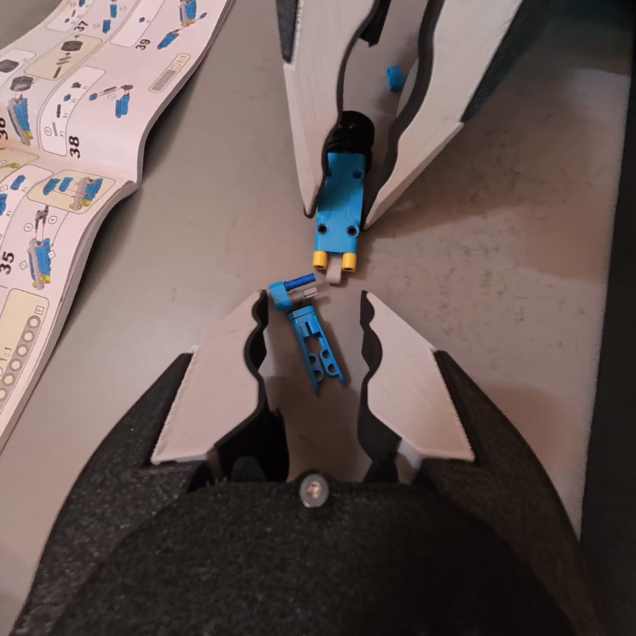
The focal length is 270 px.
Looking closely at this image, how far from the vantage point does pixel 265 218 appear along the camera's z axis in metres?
0.17

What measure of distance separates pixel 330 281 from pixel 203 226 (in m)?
0.09

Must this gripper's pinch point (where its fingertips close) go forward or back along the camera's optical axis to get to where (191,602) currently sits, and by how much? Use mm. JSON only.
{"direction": "back", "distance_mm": 114}

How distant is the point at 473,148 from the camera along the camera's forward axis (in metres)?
0.18

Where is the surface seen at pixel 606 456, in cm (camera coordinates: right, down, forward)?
(14.0, 6.7, 12.9)

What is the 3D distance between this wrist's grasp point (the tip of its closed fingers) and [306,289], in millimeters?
8

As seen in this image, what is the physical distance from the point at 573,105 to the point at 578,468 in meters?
0.23

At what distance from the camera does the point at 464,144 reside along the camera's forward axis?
0.18 meters

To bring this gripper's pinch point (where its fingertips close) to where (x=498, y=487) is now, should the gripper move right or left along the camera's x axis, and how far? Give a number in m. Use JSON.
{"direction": "right", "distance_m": 0.038}

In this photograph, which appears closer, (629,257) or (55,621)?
(55,621)

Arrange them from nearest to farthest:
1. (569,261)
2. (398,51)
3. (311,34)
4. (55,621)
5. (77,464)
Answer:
1. (55,621)
2. (311,34)
3. (77,464)
4. (569,261)
5. (398,51)

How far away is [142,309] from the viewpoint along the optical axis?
0.16 m

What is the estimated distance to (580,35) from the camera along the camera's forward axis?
0.653ft

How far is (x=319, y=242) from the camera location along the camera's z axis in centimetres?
14.4

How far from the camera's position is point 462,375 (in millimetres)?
83

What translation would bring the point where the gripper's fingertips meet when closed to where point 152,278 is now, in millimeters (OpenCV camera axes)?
(-100, -10, 8)

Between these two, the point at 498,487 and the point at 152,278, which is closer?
the point at 498,487

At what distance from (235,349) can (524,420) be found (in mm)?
151

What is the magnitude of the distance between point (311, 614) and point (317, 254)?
0.429 feet

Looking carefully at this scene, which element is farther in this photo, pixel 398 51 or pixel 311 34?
pixel 398 51

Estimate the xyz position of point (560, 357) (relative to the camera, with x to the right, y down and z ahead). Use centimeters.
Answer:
(13.4, 2.2, 14.7)

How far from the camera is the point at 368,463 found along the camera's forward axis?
0.449 ft

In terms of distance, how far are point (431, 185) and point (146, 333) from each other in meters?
0.20

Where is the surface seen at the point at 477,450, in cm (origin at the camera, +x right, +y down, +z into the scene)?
(3.7, 3.1, 6.2)

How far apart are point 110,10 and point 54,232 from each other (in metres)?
0.20

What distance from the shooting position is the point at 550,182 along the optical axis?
0.564 ft

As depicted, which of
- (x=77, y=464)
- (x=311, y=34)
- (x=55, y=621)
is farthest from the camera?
(x=77, y=464)
